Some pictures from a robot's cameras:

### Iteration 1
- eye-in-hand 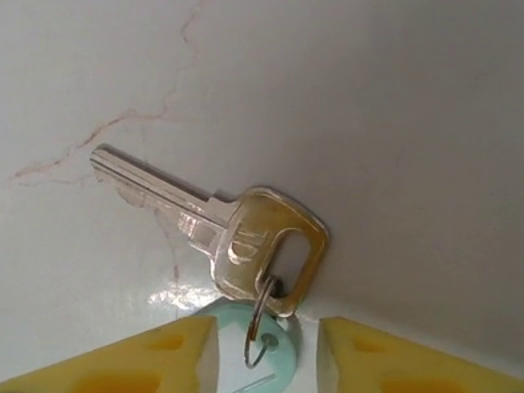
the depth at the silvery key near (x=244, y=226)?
Maybe 105 mm.
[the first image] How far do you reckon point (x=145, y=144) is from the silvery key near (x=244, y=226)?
Best guess: 26 mm.
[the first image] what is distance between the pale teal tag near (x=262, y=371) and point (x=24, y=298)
It's about 61 mm.

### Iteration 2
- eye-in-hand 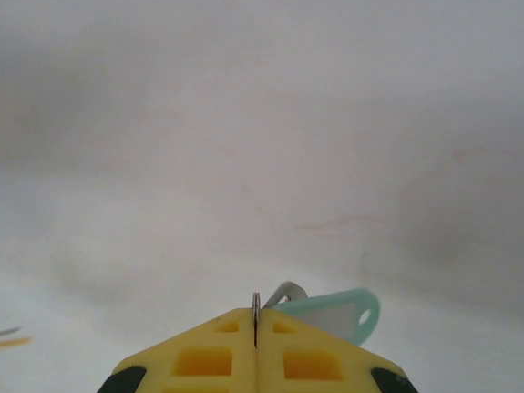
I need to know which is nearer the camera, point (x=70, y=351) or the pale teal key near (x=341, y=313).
The pale teal key near (x=341, y=313) is nearer.
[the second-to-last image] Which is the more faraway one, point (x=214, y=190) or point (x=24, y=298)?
Point (x=24, y=298), by depth.

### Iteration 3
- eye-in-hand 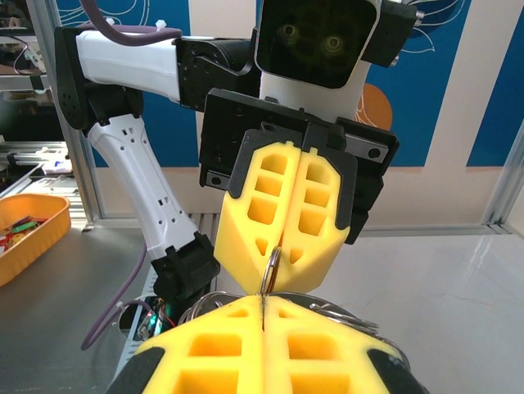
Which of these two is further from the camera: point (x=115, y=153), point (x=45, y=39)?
Farther: point (x=45, y=39)
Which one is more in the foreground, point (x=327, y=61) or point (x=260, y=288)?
Point (x=260, y=288) is nearer.
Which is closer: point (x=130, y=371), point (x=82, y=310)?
Point (x=130, y=371).
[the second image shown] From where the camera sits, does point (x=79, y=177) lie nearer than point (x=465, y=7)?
No.
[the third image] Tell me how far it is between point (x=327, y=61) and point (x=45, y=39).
Around 641 mm.

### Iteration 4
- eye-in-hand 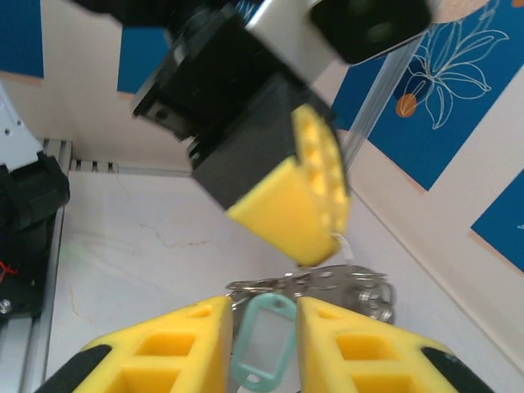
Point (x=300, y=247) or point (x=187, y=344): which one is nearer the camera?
The closer one is point (x=187, y=344).
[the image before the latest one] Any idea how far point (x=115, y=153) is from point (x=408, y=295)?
approx 537 mm
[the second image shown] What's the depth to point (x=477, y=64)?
Approximately 167 mm.
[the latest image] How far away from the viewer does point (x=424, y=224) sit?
Estimated at 769 mm.
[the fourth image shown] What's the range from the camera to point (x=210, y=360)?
I'd say 61 mm.
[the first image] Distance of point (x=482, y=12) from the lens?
Close to 82 mm.
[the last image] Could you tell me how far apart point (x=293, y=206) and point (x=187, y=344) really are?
It comes to 60 mm.
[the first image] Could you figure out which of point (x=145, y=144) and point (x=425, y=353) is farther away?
Point (x=145, y=144).
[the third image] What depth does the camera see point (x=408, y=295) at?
Looks like 577 mm.
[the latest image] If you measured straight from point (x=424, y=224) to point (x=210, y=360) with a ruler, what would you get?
Estimated: 815 mm.
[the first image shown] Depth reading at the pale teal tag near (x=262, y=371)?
Looks like 114 mm.
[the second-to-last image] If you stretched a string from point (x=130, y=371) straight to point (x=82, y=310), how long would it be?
Straight line: 560 mm.
